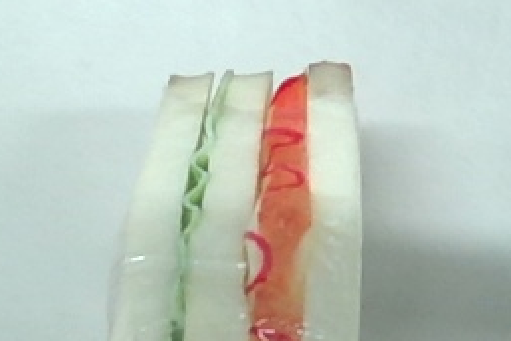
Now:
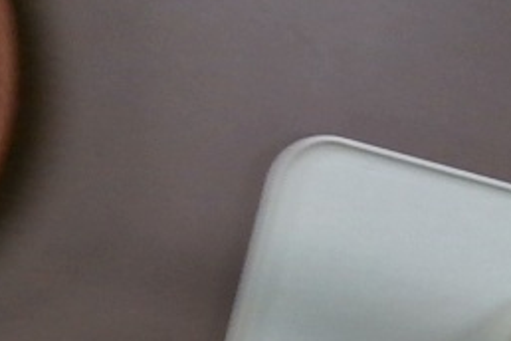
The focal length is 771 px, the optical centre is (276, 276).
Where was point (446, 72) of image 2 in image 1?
out of view
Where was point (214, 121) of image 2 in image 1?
out of view
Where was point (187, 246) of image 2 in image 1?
out of view
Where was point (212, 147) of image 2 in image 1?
out of view
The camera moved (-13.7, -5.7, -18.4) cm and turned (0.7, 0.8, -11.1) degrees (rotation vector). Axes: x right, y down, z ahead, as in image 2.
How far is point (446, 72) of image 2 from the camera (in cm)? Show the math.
Match in image 1: out of view, so can't triangulate
Depth by eye ≈ 42.9 cm
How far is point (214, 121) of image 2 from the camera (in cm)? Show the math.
Match in image 1: out of view, so can't triangulate
Depth by eye ≈ 44.9 cm
